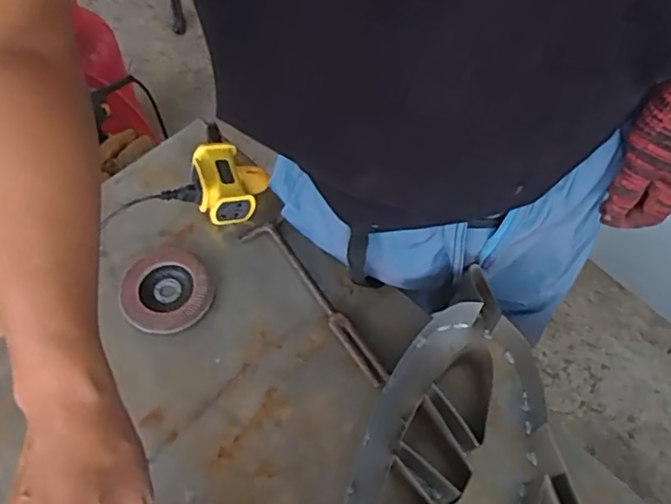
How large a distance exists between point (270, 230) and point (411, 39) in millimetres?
386

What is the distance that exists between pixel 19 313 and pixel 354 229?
28.3cm

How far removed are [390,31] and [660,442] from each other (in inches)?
52.59

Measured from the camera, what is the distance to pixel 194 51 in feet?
6.182

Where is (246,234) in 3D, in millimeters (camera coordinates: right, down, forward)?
(-102, -20, 673)

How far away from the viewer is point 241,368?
58.9 cm

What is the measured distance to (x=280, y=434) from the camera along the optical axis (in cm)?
55.4

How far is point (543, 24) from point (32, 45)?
28.5 cm

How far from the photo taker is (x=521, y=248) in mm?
613

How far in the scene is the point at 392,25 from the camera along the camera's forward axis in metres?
0.298

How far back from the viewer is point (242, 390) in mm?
577

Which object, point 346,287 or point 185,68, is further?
point 185,68

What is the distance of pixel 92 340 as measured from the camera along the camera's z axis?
36.2cm

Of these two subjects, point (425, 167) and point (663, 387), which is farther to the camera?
point (663, 387)

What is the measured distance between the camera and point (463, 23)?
299mm

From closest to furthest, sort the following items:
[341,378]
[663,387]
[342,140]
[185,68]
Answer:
[342,140] → [341,378] → [663,387] → [185,68]

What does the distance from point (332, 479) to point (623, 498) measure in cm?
26.5

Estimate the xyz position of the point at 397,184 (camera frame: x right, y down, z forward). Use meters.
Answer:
(0.043, -0.047, 0.415)

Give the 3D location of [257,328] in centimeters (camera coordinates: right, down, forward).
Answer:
(-8.0, 7.8, 60.8)

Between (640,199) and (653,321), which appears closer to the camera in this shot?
(640,199)

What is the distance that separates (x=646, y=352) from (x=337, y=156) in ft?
4.267

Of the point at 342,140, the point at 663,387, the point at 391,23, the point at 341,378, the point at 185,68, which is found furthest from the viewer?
the point at 185,68

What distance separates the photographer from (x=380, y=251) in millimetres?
577
